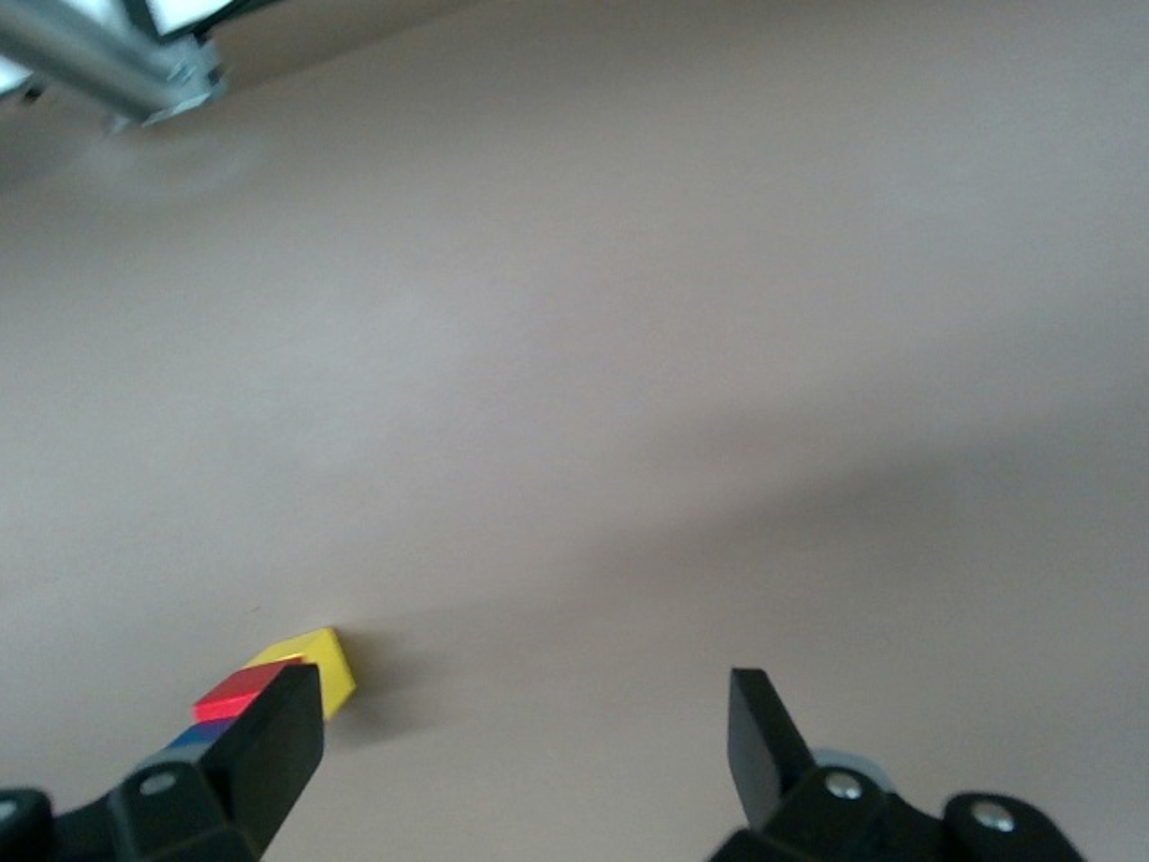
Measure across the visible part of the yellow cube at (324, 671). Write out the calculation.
Physical span ≈ 6.1 cm
Edge pixels: (279, 641), (353, 690)
Span in pixels = sqrt((353 - 279)^2 + (690 - 641)^2) = 89 px
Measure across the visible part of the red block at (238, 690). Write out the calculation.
Physical span ≈ 6.1 cm
Edge pixels: (198, 723), (277, 661)
Span in pixels = sqrt((277 - 198)^2 + (723 - 661)^2) = 100 px
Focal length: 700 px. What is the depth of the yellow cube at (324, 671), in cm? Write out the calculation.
Depth = focal length * physical span / span in pixels = 700 * 6.1 / 89 = 48.0 cm
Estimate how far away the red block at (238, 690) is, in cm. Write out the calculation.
Depth = focal length * physical span / span in pixels = 700 * 6.1 / 100 = 42.7 cm
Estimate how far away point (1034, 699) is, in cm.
46.0
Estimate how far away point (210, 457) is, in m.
0.479
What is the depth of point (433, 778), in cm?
49.0
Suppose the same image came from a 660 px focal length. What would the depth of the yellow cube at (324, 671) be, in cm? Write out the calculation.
Depth = focal length * physical span / span in pixels = 660 * 6.1 / 89 = 45.2 cm
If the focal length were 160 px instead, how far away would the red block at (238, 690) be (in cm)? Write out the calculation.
Depth = focal length * physical span / span in pixels = 160 * 6.1 / 100 = 9.8 cm
